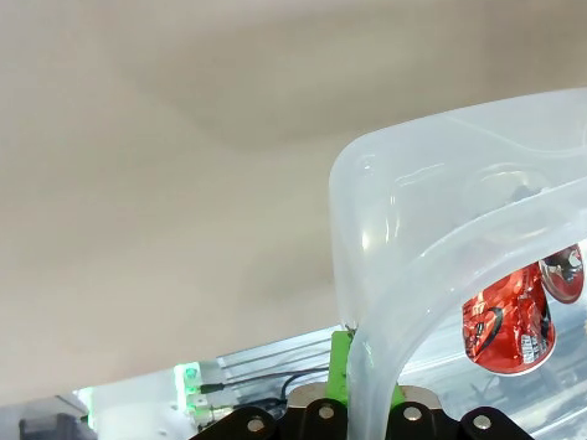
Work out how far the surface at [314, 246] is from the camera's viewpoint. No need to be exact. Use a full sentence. From the lens, the surface at [314, 246] is about 0.37 m away.
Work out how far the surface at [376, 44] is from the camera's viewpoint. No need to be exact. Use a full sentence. From the lens, the surface at [376, 44] is about 0.28 m away.
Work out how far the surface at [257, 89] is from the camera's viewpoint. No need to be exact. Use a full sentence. From the lens, the surface at [257, 89] is about 0.29 m away.
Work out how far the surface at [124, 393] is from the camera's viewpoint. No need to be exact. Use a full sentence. From the lens, the surface at [124, 393] is about 0.53 m away.
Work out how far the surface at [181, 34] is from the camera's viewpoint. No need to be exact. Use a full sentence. From the lens, the surface at [181, 34] is about 0.25 m away.
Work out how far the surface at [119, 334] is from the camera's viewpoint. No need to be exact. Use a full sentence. From the lens, the surface at [119, 334] is about 0.38 m away.
